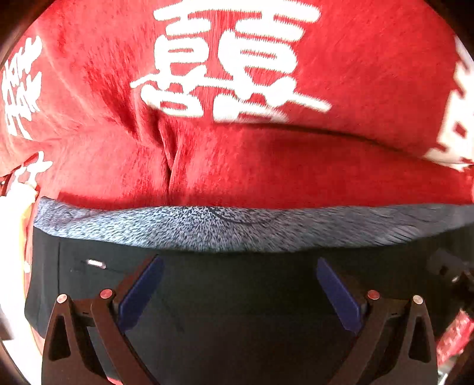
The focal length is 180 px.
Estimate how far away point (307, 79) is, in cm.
10.9
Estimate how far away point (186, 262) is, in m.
0.12
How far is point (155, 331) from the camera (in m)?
0.10
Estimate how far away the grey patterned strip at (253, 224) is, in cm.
11.1
